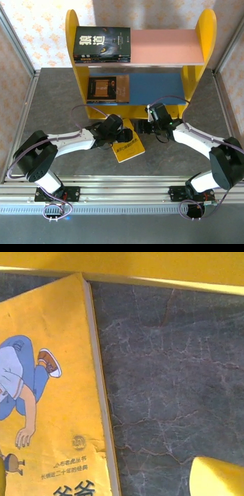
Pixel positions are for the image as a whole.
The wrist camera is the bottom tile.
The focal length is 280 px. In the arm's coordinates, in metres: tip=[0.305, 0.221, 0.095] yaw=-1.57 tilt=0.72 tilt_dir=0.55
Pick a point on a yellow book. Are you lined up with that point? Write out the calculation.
Yellow book: at (31, 405)
Where the gripper would land if lowered vertically: (152, 443)
Error right in the picture: about -0.077 m
Error up in the picture: about 0.023 m
Picture right, in the arm's axes = (cos(yaw), sin(yaw)) = (cos(-1.57), sin(-1.57)) = (0.001, -1.000)
Picture up, in the arm's axes = (-sin(yaw), cos(yaw)) = (1.000, 0.001)
Move = error right * picture right + error up * picture up = -0.077 * (0.001, -1.000) + 0.023 * (1.000, 0.001) = (0.023, 0.077) m
Goal = tip + move = (0.305, 0.221) + (0.023, 0.077) = (0.328, 0.298) m
Length of the move = sqrt(0.023^2 + 0.077^2) = 0.080 m
Lined up (within 0.02 m)? 0.080 >= 0.02, so no
